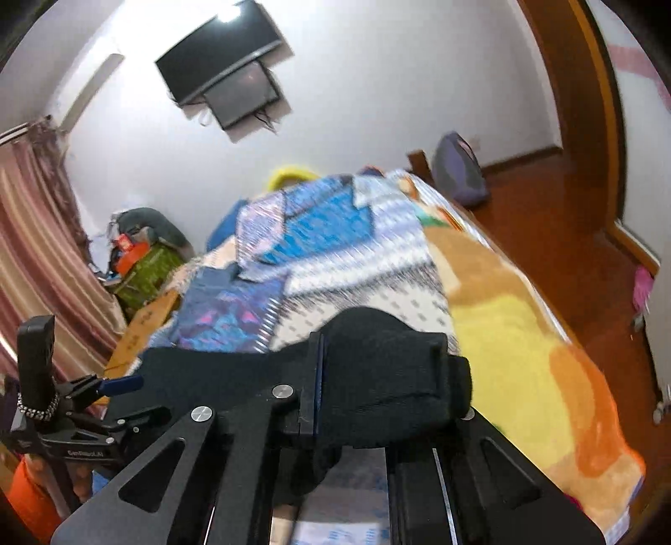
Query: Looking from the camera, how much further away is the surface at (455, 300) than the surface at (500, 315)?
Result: 4.2 centimeters
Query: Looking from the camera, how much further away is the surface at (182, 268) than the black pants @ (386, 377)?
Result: 111.6 centimeters
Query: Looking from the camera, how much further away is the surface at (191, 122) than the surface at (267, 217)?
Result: 46.6 centimeters
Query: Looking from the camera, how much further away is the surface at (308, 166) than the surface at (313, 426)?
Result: 145.4 centimeters
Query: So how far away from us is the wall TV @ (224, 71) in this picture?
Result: 104.1 centimeters
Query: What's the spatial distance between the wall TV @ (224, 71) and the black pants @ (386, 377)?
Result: 167.9 centimeters
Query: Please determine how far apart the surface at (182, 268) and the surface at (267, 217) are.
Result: 69.9 centimeters
